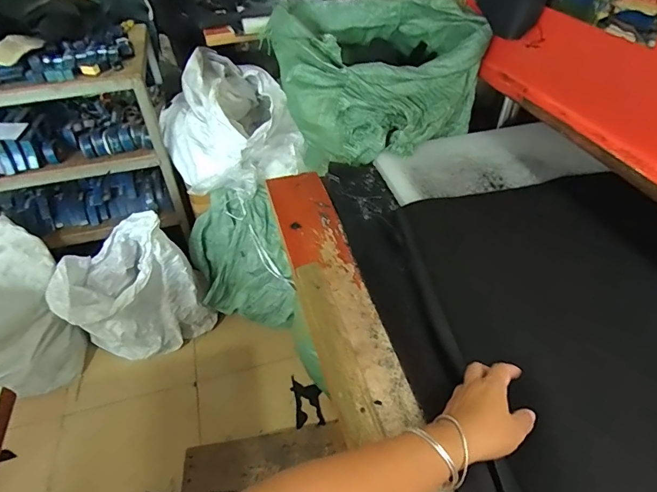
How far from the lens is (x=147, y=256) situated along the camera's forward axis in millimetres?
1468

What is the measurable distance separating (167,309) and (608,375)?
1.522 metres

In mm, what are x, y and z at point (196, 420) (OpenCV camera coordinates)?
(-501, 664, 1573)

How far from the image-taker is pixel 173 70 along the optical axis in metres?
2.572

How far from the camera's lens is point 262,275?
1.591 metres

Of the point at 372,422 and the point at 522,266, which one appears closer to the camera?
the point at 372,422

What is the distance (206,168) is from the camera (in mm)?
1599

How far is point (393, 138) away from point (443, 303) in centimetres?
40.4

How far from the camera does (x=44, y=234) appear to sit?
5.531 feet

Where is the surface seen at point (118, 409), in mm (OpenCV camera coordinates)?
(-800, 623, 1585)

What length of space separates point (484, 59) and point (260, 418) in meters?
1.374

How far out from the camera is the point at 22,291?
147.7 centimetres

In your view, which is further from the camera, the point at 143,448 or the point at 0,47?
the point at 143,448

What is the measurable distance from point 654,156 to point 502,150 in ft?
1.040

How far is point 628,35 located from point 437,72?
1.158 feet

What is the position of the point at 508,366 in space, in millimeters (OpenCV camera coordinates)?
(208, 140, 481)

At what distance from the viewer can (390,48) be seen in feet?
3.387

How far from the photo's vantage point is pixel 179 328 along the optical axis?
1.751 m

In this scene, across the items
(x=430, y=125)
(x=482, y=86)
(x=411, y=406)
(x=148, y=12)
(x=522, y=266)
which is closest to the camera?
(x=411, y=406)

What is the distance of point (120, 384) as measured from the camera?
5.380 ft

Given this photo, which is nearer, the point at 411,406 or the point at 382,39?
the point at 411,406

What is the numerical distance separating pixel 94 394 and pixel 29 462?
0.925 ft

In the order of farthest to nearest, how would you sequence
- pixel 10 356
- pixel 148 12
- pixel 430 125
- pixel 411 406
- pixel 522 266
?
pixel 148 12 > pixel 10 356 > pixel 430 125 > pixel 522 266 > pixel 411 406
